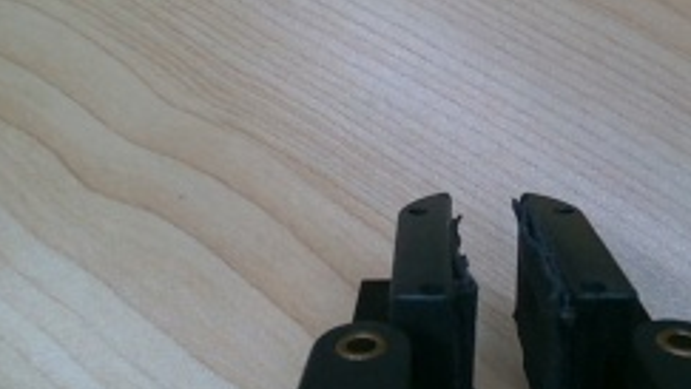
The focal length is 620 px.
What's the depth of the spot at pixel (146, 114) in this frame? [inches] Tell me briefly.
From where the picture was taken, the spot at pixel (146, 114) is about 6.3 in away.
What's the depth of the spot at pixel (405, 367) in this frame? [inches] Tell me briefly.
From where the picture was taken, the spot at pixel (405, 367) is about 2.7 in away.
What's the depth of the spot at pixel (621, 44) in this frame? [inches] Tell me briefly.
From where the picture was taken, the spot at pixel (621, 44) is about 5.4 in away.
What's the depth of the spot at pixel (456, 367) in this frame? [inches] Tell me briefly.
From where the picture was taken, the spot at pixel (456, 367) is about 3.0 in away.
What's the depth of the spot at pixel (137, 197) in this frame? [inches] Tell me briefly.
From where the picture was taken, the spot at pixel (137, 197) is about 5.9 in away.
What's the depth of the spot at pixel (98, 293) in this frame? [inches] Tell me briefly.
From where the picture was taken, the spot at pixel (98, 293) is about 5.6 in away.
